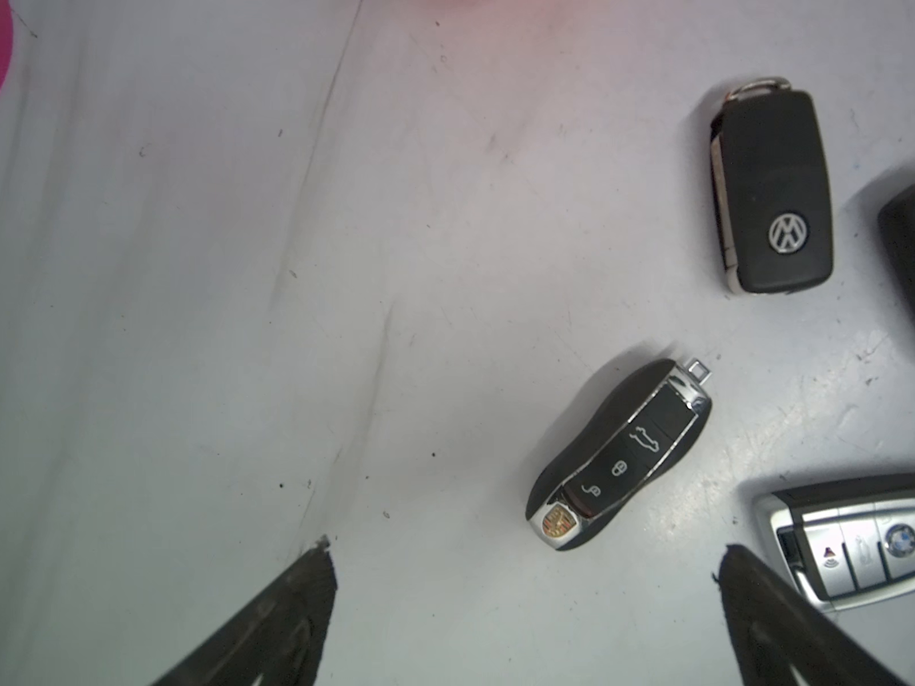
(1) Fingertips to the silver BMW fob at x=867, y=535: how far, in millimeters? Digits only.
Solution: 129
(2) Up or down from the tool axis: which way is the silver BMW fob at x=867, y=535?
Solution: down
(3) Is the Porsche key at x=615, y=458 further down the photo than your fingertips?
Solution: no
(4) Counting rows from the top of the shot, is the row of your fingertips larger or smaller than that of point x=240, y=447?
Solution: larger
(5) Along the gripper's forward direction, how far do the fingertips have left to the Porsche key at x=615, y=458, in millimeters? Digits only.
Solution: 38
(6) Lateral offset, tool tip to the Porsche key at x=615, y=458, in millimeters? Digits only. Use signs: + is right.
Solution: 34
